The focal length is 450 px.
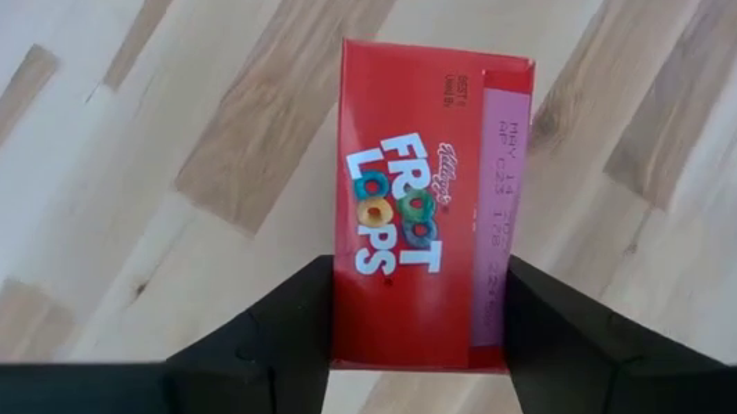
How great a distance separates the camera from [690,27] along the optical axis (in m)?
0.225

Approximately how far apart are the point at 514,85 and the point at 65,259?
21.7 centimetres

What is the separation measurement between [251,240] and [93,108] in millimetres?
97

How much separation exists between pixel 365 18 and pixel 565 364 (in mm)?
190

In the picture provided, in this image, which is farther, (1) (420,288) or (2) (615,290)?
(2) (615,290)

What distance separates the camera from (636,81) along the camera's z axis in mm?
225

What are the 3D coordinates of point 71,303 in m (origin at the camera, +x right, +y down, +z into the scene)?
(-0.142, 0.046, 0.212)

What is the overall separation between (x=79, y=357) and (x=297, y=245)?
4.60 inches

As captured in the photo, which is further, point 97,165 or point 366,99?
point 97,165

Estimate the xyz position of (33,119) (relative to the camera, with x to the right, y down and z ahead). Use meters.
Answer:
(-0.158, -0.041, 0.208)

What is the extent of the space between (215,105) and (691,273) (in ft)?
0.839

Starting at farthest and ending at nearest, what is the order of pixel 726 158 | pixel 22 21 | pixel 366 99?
pixel 726 158, pixel 22 21, pixel 366 99

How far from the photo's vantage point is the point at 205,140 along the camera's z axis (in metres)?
0.213

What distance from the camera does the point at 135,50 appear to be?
0.687 ft

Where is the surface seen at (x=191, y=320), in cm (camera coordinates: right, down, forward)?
(-8.5, 5.5, 21.5)

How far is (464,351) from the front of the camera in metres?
0.092

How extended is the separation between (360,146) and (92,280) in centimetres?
18.4

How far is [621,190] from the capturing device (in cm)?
22.6

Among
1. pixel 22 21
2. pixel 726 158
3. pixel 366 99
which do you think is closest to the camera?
pixel 366 99

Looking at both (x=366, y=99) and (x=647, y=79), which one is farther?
(x=647, y=79)

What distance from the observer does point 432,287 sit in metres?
0.091

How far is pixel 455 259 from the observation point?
91 millimetres

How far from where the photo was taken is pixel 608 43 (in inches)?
8.80
